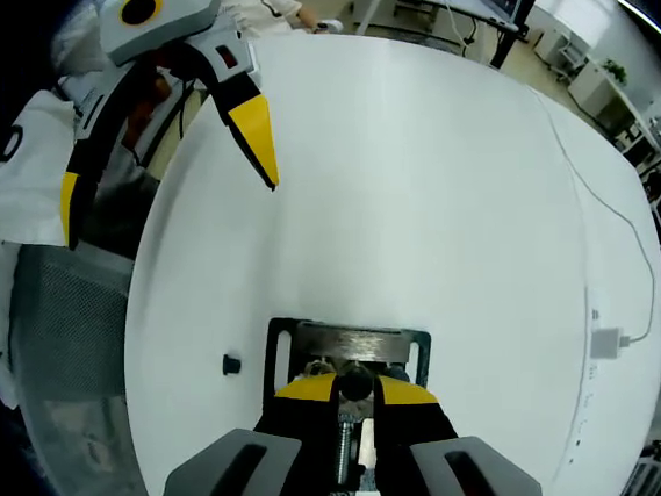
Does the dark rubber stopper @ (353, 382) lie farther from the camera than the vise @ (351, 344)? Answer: no
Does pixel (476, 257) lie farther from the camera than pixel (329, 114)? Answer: no
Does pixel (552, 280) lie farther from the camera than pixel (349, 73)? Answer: no
